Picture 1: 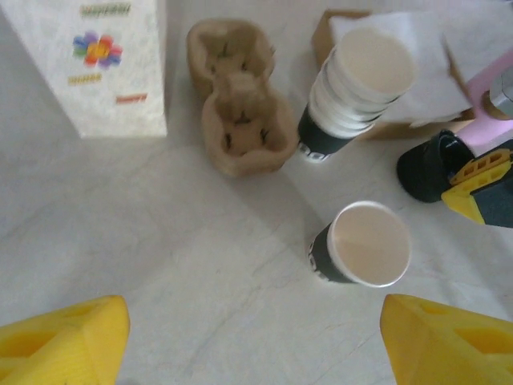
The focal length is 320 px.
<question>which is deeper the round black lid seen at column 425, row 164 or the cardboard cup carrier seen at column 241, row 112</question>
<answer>cardboard cup carrier</answer>
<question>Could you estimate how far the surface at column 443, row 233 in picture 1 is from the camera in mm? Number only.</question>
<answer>468</answer>
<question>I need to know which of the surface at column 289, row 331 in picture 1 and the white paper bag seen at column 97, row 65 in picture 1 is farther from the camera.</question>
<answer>surface at column 289, row 331 in picture 1</answer>
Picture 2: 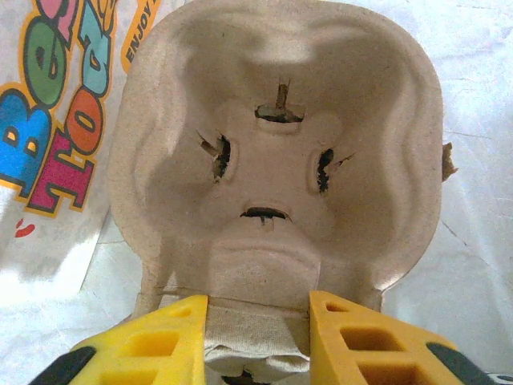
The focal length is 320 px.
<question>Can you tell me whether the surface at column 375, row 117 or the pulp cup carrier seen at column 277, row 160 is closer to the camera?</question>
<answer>surface at column 375, row 117</answer>
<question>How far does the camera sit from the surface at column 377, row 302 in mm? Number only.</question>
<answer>91</answer>
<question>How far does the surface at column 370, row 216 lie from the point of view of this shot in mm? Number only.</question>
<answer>108</answer>
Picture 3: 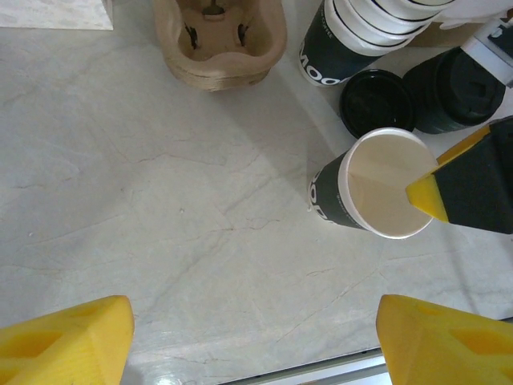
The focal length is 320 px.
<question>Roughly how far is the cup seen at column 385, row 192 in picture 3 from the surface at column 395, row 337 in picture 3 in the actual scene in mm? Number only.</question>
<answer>218</answer>
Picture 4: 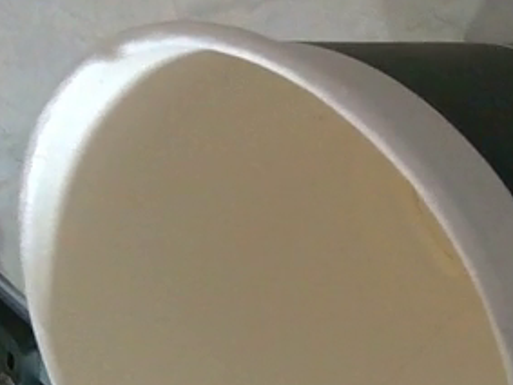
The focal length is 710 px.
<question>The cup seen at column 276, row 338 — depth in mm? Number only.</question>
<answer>137</answer>
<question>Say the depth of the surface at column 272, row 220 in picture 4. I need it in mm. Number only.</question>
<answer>139</answer>
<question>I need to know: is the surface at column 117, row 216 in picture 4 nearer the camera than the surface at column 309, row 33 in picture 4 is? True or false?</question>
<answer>True</answer>
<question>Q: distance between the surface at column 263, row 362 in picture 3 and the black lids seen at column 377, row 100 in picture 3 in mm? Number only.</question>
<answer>319</answer>
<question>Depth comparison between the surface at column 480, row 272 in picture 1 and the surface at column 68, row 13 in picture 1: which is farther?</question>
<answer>surface at column 480, row 272 in picture 1</answer>
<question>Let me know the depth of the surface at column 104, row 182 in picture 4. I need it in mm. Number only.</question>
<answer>117</answer>
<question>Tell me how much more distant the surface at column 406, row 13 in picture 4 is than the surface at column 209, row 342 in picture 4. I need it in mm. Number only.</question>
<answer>50</answer>
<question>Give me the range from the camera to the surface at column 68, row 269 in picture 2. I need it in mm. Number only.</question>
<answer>153</answer>
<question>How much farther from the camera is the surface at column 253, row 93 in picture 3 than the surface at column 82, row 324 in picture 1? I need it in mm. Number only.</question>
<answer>275</answer>
